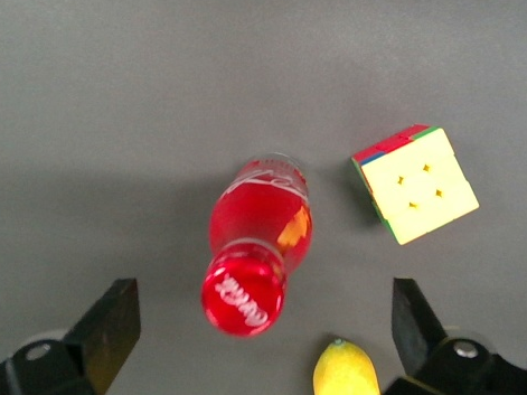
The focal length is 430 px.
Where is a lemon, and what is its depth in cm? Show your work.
Position in the image: (344, 375)
Opposite edges: (313, 372), (375, 372)
Span in pixels = 375 − 313 = 62 px
Real span ≈ 4.4 cm
Depth = focal length × real span / span in pixels = 430 × 4.4 / 62 = 30.5 cm
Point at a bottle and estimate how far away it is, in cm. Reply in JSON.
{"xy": [262, 224], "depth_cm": 17.9}
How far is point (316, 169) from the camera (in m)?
0.321
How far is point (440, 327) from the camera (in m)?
0.107
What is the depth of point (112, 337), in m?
0.119
